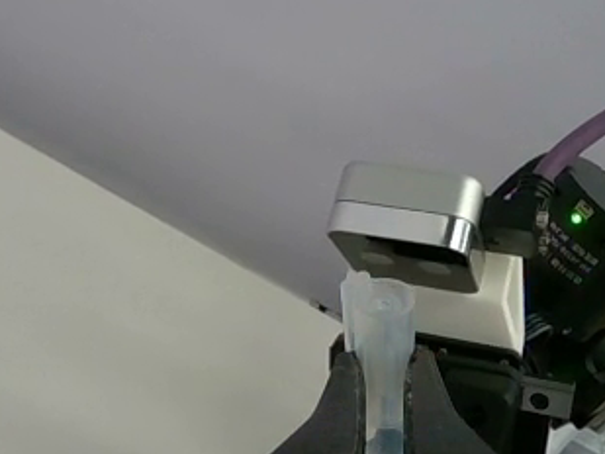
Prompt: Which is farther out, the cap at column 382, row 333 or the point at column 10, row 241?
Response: The point at column 10, row 241 is further.

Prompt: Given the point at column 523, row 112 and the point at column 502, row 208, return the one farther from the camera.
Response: That would be the point at column 523, row 112.

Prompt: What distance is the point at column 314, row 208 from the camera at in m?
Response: 0.821 meters or so.

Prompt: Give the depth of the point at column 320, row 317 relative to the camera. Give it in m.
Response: I'd say 0.793 meters.

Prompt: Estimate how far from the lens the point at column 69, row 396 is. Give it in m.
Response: The camera is 0.577 meters from the point at column 69, row 396.

